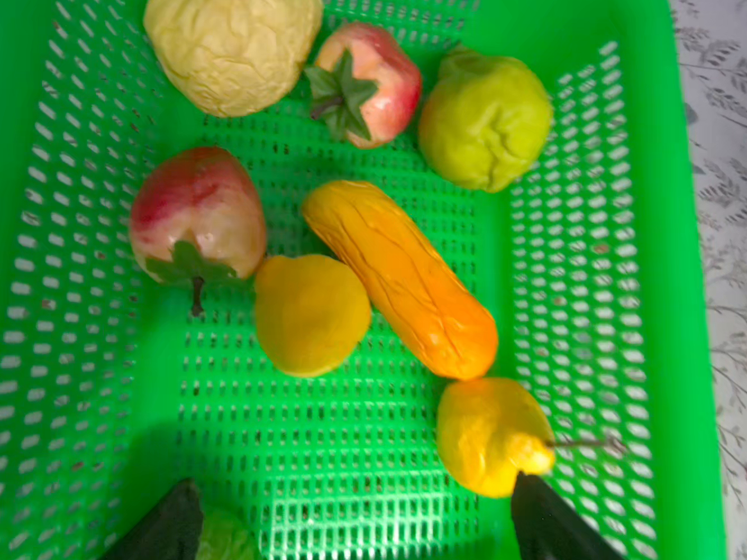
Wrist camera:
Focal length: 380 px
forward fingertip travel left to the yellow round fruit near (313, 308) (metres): 0.081
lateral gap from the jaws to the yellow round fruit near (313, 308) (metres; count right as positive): -0.017
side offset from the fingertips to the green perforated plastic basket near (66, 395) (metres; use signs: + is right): -0.109
